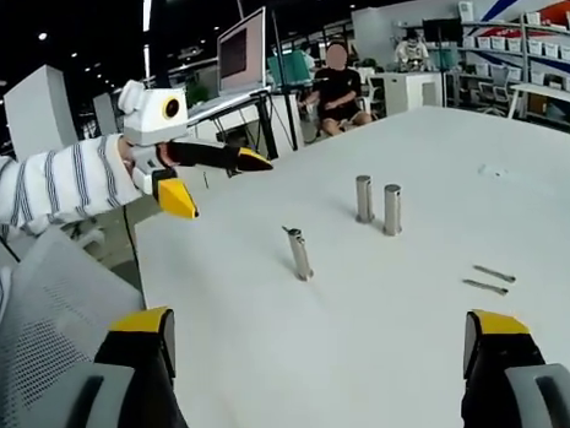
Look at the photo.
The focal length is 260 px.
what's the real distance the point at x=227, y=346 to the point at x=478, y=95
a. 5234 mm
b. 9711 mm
a
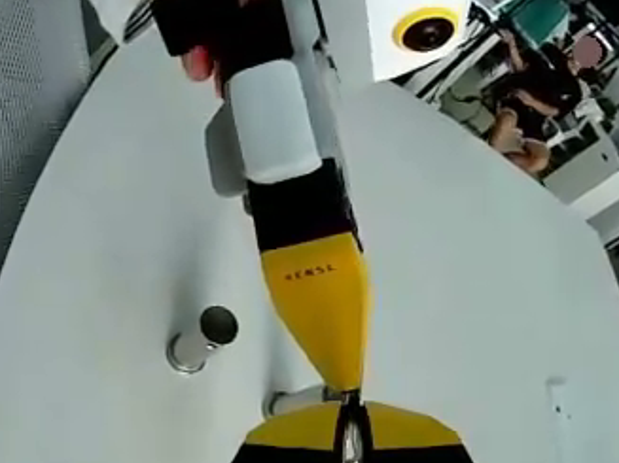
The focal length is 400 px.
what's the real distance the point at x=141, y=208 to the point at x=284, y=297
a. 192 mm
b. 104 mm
a
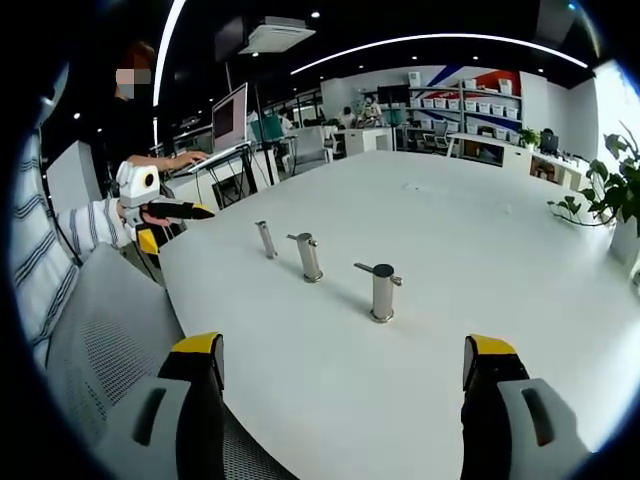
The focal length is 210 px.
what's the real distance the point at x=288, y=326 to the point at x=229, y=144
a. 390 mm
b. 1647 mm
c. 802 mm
c
